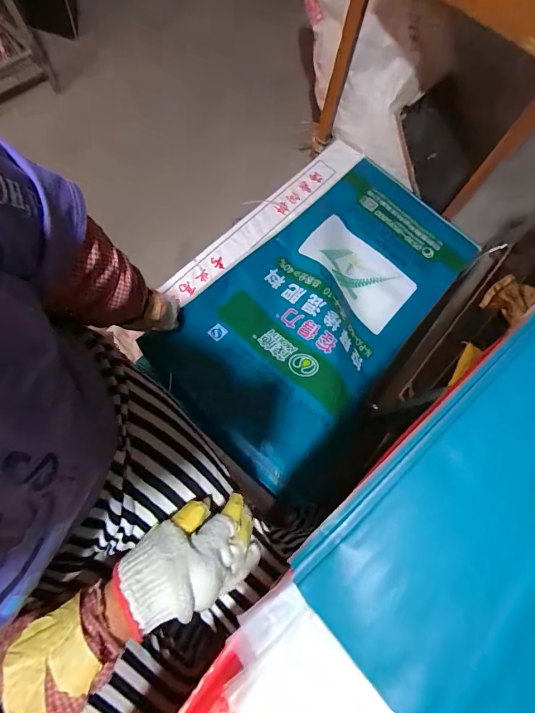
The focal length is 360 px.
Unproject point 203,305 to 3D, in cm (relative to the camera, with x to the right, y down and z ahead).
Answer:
(-13.8, -10.9, 77.3)

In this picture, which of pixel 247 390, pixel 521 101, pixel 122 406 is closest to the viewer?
pixel 122 406

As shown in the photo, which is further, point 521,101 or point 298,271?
point 521,101

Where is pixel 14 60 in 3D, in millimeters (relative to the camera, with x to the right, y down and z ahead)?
(-942, -1102, 1343)

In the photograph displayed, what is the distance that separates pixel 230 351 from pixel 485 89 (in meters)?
1.09

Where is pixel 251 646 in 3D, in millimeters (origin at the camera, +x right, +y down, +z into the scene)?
(-12, 225, 279)

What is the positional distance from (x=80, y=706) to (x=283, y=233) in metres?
0.96

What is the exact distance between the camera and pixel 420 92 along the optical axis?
1.14 meters

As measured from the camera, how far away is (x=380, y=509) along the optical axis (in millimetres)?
288

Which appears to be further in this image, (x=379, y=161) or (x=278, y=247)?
(x=379, y=161)

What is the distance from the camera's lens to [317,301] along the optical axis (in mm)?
884

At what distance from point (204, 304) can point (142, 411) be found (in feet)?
1.34

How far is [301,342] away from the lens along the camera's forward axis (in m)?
0.82

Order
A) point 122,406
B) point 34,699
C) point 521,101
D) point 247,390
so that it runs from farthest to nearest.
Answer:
point 521,101 > point 247,390 > point 122,406 > point 34,699

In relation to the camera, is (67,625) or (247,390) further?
(247,390)

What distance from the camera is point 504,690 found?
250 mm

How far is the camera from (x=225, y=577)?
347 mm

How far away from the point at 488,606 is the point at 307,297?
709 mm

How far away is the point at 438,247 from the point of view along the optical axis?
108.5 cm

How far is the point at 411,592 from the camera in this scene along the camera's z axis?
0.27m

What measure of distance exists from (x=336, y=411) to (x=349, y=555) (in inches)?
19.95

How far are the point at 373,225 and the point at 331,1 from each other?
60.5 centimetres

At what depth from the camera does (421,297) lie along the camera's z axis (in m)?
1.05
